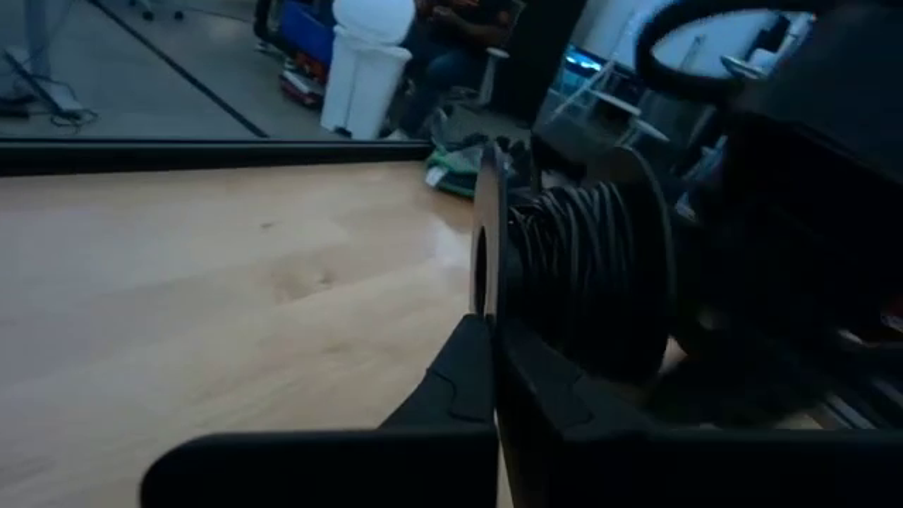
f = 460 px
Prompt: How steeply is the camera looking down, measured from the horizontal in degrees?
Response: 28°

